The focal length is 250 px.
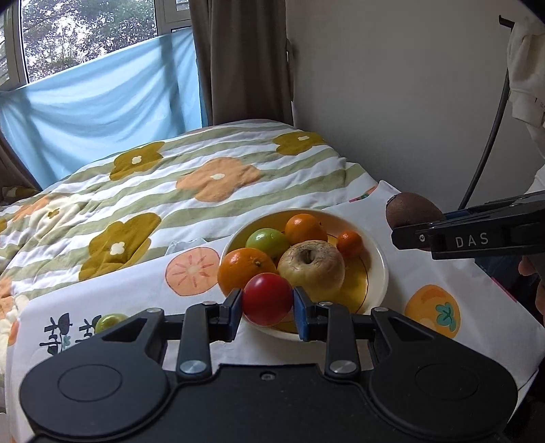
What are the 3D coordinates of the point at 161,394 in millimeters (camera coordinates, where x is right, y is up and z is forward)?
(-25, -37, 48)

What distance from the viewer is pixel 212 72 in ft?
3.721

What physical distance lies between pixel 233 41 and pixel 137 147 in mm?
752

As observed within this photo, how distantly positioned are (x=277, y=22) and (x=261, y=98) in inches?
19.50

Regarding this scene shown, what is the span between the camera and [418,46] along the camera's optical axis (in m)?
0.533

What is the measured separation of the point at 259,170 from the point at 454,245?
0.822 m

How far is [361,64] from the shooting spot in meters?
0.794

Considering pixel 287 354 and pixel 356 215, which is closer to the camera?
pixel 287 354

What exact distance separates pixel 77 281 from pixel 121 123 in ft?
3.552

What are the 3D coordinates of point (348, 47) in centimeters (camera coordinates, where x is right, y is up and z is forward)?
(33.6, 79.1, 80.6)

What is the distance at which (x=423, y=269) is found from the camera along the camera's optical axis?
313mm

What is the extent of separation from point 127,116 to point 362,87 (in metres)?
1.267

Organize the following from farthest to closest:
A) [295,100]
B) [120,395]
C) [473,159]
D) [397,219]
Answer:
[295,100] → [473,159] → [397,219] → [120,395]

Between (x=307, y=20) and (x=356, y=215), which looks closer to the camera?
(x=356, y=215)

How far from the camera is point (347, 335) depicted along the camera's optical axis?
0.078 metres

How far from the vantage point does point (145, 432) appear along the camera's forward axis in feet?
0.121

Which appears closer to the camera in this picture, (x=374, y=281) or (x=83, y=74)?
(x=374, y=281)

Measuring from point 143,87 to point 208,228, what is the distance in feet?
3.673

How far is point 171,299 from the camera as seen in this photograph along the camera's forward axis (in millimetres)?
301

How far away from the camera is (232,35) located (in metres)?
1.013

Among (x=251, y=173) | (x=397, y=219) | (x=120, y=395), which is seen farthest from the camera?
(x=251, y=173)

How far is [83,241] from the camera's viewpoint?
67.1 centimetres

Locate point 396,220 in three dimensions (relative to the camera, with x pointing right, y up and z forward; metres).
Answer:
(0.105, 0.013, 0.189)
